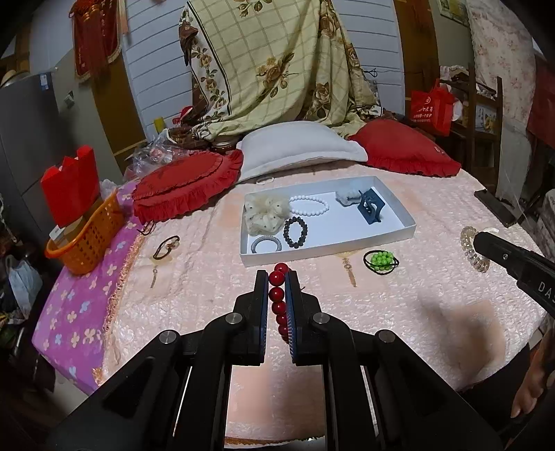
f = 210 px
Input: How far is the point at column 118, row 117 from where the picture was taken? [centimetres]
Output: 101.7cm
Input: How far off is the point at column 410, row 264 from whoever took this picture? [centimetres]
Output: 31.5cm
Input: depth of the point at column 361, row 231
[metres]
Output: 0.394m
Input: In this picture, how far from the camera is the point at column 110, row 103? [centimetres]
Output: 93.7cm
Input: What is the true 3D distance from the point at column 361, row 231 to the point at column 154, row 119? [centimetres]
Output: 135.7cm
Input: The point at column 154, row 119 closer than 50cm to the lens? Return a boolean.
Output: false
